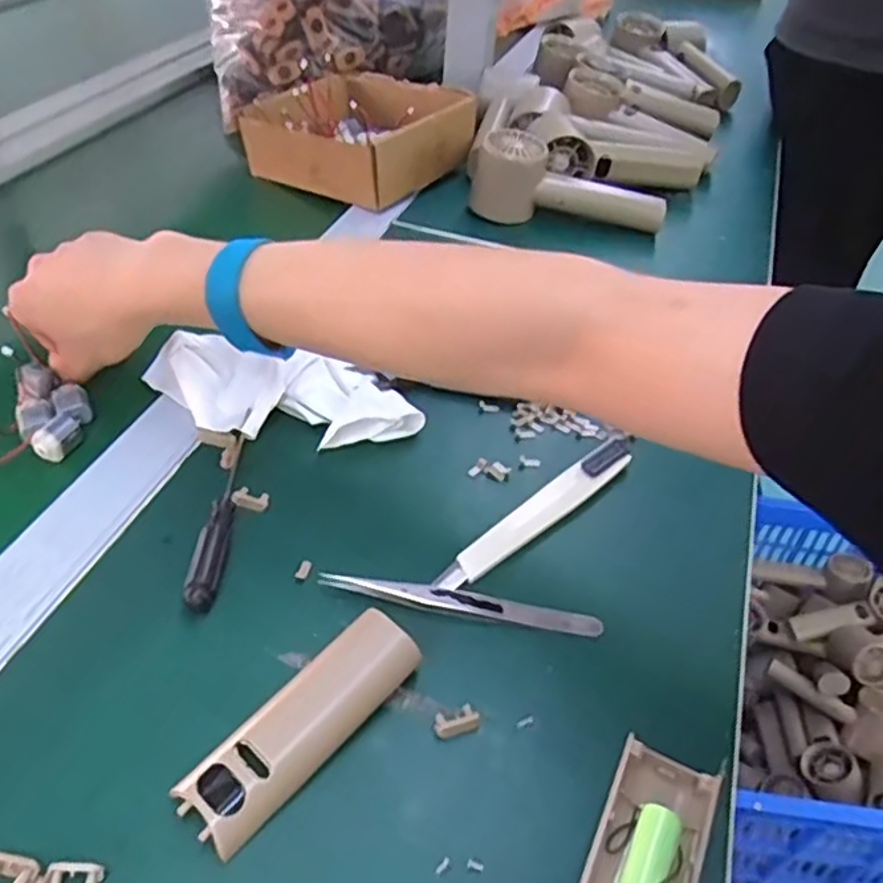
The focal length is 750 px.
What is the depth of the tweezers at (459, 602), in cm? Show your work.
Edges: (317, 578), (603, 627)
Physical size across the line of sight ≈ 13.6 cm
Apparent size = sqrt((603 - 317)^2 + (627 - 578)^2) = 290 px
Distance = focal length * physical size / apparent size = 750 * 13.6 / 290 = 35.2 cm
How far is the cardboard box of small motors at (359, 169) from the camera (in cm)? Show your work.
Edges: (239, 115), (466, 155)
Physical size across the line of sight ≈ 20.9 cm
Apparent size = sqrt((466 - 239)^2 + (155 - 115)^2) = 230 px
Distance = focal length * physical size / apparent size = 750 * 20.9 / 230 = 68.2 cm
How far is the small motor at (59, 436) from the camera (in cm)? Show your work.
Edges: (38, 457), (76, 419)
Physical size across the line of sight ≈ 3.0 cm
Apparent size = sqrt((76 - 38)^2 + (457 - 419)^2) = 54 px
Distance = focal length * physical size / apparent size = 750 * 3.0 / 54 = 41.7 cm
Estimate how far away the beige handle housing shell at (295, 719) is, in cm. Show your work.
Edges: (407, 632), (198, 840)
Physical size across the line of sight ≈ 11.7 cm
Apparent size = sqrt((407 - 198)^2 + (840 - 632)^2) = 295 px
Distance = focal length * physical size / apparent size = 750 * 11.7 / 295 = 29.7 cm
